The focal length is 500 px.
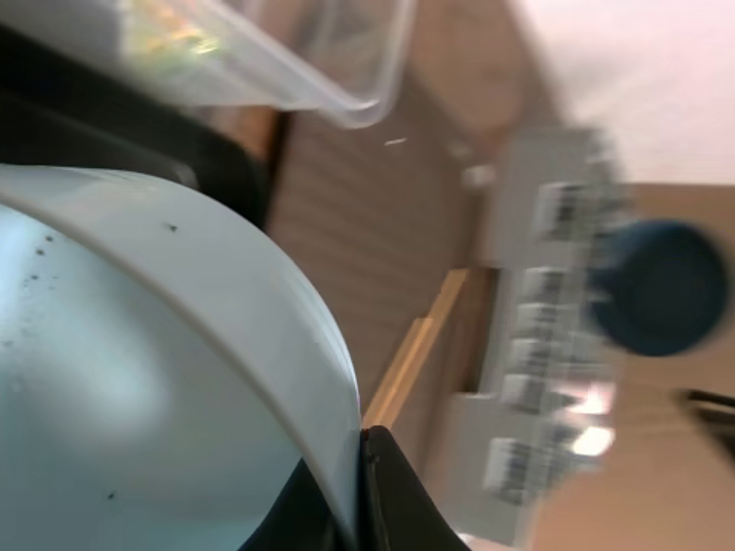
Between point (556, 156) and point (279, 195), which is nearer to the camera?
point (279, 195)

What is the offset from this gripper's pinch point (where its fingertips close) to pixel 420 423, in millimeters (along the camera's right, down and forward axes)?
(58, 116, 410)

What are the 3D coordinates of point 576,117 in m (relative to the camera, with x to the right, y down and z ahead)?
(0.332, -0.252, 0.804)

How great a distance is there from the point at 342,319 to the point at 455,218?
0.637 ft

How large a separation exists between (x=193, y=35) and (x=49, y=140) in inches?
3.04

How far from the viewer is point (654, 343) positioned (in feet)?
2.364

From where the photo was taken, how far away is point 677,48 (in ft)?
1.910

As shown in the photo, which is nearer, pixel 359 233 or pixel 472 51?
pixel 359 233

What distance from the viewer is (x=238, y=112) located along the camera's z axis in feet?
0.840

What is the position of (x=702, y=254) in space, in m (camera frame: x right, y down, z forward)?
(0.460, -0.028, 0.700)

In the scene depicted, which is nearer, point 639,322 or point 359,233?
point 359,233

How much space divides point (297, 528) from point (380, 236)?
13.18 inches

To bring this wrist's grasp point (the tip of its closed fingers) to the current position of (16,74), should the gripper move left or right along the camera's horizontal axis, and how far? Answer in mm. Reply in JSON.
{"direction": "left", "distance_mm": 115}

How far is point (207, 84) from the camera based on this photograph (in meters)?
0.232

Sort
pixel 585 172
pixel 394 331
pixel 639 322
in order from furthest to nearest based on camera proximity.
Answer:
pixel 639 322
pixel 585 172
pixel 394 331

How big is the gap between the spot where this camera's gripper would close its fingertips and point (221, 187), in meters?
0.171

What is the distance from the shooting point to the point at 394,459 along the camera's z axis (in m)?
0.075

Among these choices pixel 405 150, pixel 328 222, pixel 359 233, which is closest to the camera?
pixel 328 222

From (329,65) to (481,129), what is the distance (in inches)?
10.19

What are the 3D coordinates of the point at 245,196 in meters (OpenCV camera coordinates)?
(-0.056, -0.036, 0.228)

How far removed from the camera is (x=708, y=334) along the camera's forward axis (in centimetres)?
66.9

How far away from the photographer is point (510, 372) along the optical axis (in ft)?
1.802

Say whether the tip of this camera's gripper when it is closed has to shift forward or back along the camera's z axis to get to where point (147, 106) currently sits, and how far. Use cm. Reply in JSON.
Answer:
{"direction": "forward", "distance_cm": 8.4}

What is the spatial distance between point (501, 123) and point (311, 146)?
1.101ft

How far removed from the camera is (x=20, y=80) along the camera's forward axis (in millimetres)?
166

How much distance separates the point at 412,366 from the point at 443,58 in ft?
0.908

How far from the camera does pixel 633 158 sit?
0.922 metres
